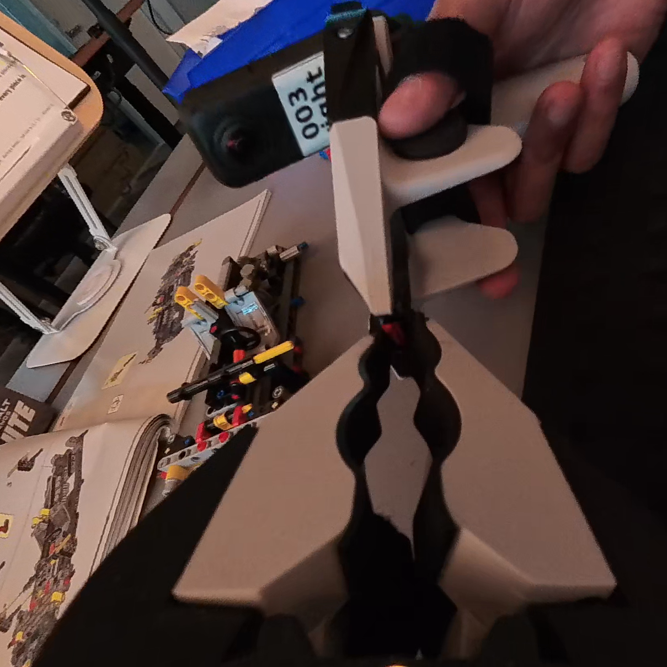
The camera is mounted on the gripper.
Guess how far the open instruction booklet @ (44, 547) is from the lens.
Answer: 32 cm
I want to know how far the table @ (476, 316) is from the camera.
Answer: 22 cm
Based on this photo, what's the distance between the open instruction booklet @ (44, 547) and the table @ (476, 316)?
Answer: 33 cm
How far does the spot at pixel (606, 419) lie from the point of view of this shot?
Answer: 13 cm
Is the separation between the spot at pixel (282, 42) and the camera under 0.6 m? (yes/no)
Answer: yes
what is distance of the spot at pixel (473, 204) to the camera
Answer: 20 cm
